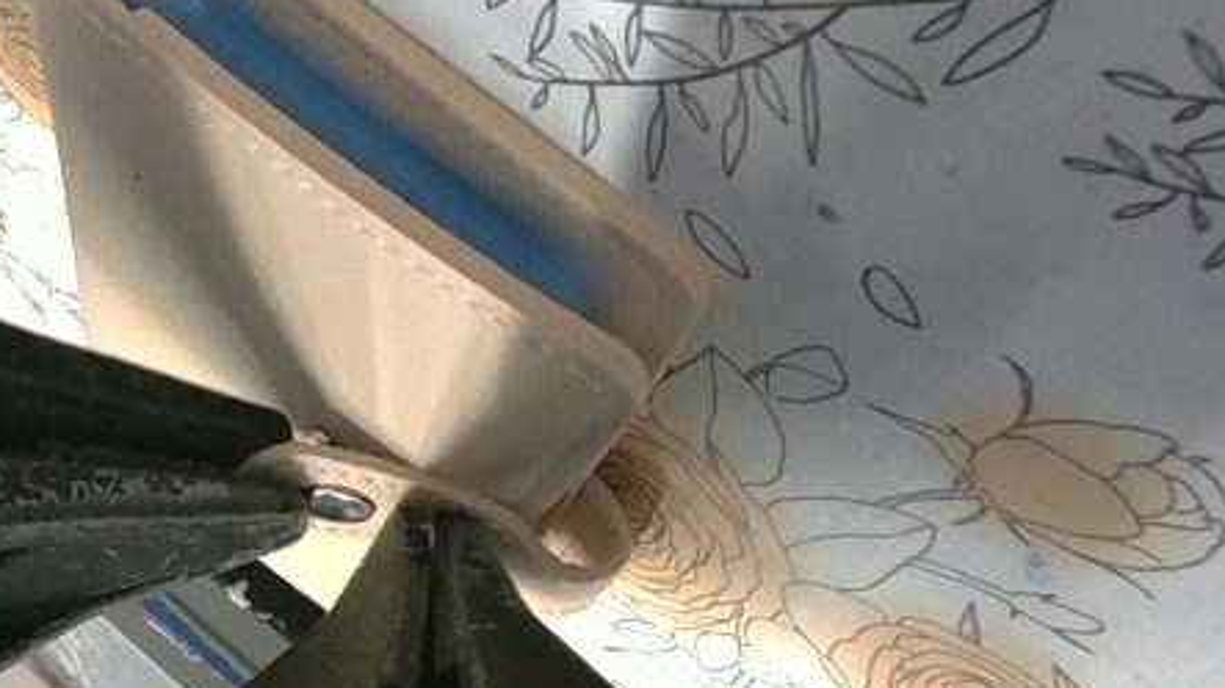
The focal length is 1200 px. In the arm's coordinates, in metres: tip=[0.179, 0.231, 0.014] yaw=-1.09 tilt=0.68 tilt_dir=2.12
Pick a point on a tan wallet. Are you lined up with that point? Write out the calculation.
Tan wallet: at (280, 288)
Where the gripper would land, going straight down: (499, 463)
Gap right in the picture ≈ -0.018 m
Gap up in the picture ≈ 0.035 m
Picture right, in the arm's axes = (cos(yaw), sin(yaw)) = (cos(-1.09), sin(-1.09)) = (0.462, -0.887)
Picture up, in the arm's axes = (-sin(yaw), cos(yaw)) = (0.887, 0.462)
Move = gap right * picture right + gap up * picture up = -0.018 * (0.462, -0.887) + 0.035 * (0.887, 0.462) = (0.023, 0.032) m
Goal = tip + move = (0.179, 0.231) + (0.023, 0.032) = (0.202, 0.263) m
Distance to move = sqrt(0.023^2 + 0.032^2) = 0.039 m
Lined up (within 0.02 m)? 0.039 >= 0.02, so no
